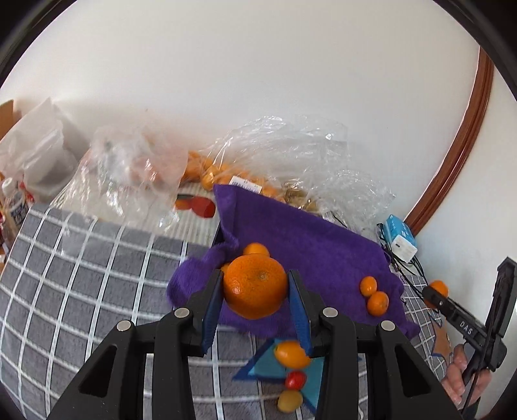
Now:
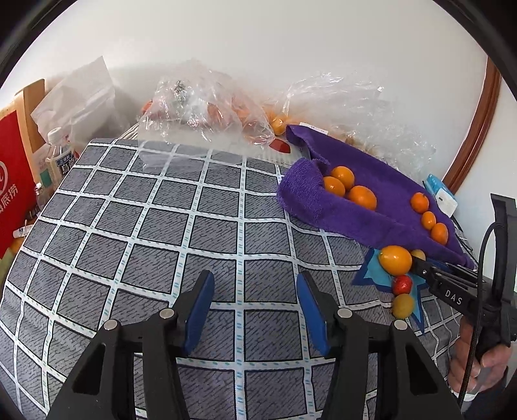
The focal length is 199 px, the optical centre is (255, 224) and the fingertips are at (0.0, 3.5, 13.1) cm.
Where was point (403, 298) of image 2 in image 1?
[287, 396]
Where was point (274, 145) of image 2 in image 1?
[198, 207]
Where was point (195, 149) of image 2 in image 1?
[108, 226]
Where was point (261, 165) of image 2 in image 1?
[167, 245]
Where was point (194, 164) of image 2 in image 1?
[105, 247]
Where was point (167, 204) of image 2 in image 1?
[81, 291]
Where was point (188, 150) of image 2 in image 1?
[102, 228]
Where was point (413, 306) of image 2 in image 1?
[301, 401]
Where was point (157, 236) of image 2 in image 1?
[73, 322]
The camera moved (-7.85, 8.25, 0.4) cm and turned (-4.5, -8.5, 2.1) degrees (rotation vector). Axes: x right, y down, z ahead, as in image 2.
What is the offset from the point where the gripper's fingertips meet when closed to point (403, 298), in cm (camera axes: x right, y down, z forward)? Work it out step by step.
In image 1: (287, 396)
Lens distortion: too large to triangulate
Depth by eye ≈ 13.6 cm
Right of the camera ≈ 13.6 cm
Down from the camera ≈ 6.8 cm
Offset = (right, down, depth) - fingertips = (13.6, 6.8, 13.6) - (0.0, 3.5, 13.1) = (13.6, 3.3, 0.5) cm
Between the fingers? no
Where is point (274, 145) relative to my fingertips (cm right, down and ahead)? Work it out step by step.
In image 1: (198, 207)
Lens distortion: too large to triangulate
Depth by eye ≈ 31.1 cm
Right of the camera ≈ 3.1 cm
Down from the camera ≈ -13.0 cm
Offset = (right, down, depth) - fingertips = (3.1, -13.0, 31.1) - (0.0, 3.5, 13.1) = (3.1, -16.5, 18.0) cm
Between the fingers? no
